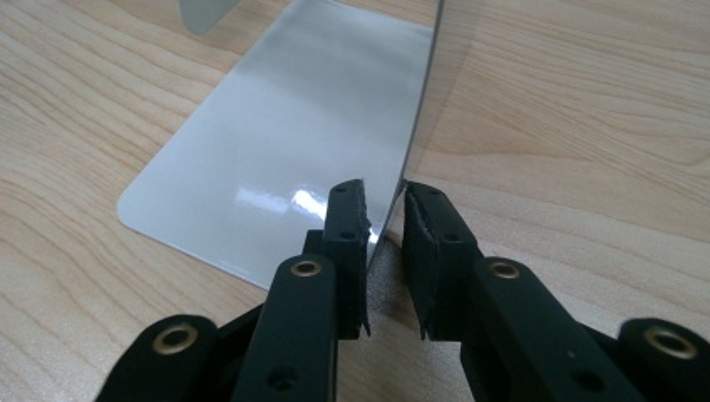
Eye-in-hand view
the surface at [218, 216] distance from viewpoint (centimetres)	12
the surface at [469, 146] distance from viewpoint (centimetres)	13
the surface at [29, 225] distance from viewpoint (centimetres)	11
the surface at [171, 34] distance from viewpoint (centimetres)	16
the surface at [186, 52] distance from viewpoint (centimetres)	16
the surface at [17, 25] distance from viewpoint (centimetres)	17
